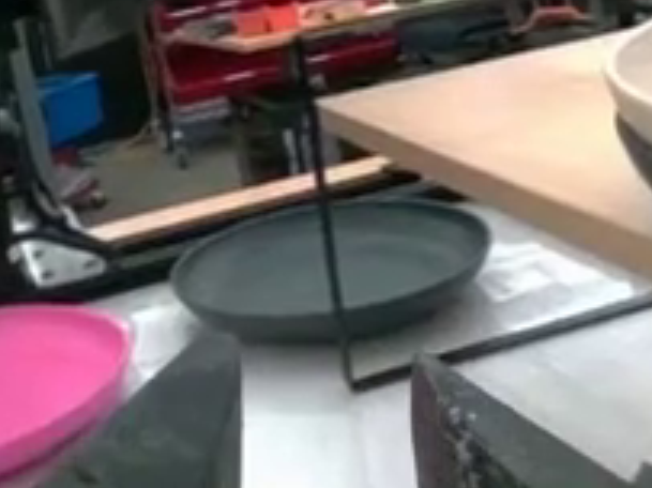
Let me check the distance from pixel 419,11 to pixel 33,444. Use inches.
110.3 inches.
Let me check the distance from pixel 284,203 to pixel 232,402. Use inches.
28.0 inches.
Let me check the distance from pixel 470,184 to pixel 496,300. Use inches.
10.6 inches.
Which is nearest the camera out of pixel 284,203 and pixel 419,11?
Pixel 284,203.
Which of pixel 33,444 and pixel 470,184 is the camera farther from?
Pixel 33,444.
